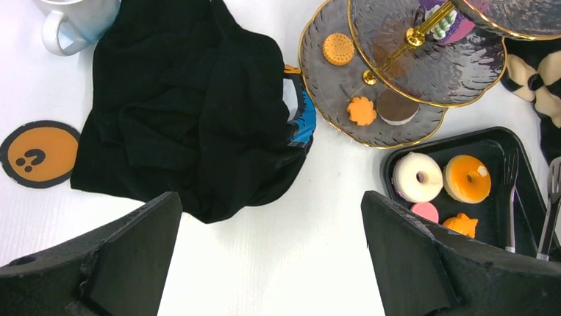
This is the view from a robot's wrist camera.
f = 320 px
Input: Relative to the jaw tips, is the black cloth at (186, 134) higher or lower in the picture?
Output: In the picture, the black cloth at (186, 134) appears higher than the jaw tips.
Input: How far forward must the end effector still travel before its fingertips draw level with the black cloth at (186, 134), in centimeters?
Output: About 17.3 cm, forward only.
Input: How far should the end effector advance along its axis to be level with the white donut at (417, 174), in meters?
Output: The white donut at (417, 174) is 0.184 m ahead.
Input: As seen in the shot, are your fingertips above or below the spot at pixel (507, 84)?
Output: The fingertips appear below the spot at pixel (507, 84) in the shot.
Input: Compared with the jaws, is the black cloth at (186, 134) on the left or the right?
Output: I'm going with left.
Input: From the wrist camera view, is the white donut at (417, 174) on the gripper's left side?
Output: no
